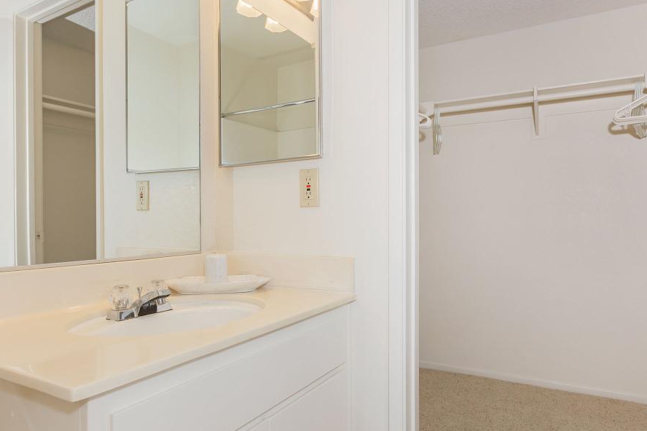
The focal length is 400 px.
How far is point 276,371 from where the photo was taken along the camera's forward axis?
98 cm

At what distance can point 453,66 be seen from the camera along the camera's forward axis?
9.23ft

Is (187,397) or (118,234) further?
(118,234)

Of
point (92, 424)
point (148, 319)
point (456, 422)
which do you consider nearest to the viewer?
point (92, 424)

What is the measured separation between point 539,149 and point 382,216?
1.73 metres

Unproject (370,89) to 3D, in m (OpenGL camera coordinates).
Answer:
(0.16, 0.41, -1.33)

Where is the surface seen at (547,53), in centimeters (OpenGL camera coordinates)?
(144, 104, -247)

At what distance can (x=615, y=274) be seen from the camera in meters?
2.25

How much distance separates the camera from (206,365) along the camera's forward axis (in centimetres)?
81

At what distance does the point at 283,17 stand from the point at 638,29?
84.1 inches

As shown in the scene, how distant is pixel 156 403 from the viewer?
72 cm

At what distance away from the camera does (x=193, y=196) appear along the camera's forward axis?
5.14 ft

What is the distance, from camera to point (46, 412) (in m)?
0.67

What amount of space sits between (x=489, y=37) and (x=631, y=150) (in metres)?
1.17

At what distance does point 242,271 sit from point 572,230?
2024 millimetres

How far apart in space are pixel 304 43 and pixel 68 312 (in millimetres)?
1093

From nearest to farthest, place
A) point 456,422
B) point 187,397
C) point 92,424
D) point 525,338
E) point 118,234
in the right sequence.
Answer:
point 92,424
point 187,397
point 118,234
point 456,422
point 525,338

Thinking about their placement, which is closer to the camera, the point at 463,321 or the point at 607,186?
the point at 607,186

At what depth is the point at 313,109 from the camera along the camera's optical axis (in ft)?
4.61

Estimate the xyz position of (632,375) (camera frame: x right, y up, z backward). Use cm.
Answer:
(183, -95, -219)

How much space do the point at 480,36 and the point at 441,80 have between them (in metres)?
0.37

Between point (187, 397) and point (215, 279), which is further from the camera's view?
point (215, 279)

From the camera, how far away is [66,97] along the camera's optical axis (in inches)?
47.3
